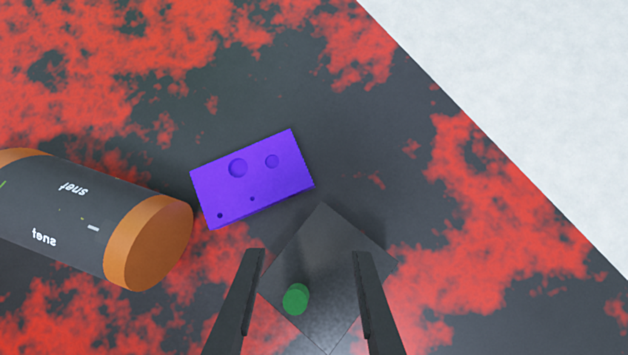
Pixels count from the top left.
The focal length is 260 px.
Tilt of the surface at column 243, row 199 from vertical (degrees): 90
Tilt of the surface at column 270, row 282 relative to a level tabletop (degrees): 0
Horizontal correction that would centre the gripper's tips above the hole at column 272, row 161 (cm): 7
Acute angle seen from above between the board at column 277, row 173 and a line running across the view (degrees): 23
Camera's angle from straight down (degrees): 9
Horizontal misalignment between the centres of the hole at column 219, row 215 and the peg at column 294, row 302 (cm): 8
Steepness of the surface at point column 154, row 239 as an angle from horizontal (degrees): 90
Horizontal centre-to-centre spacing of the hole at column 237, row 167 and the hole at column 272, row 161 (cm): 3
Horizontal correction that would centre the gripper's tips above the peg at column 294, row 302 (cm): 4
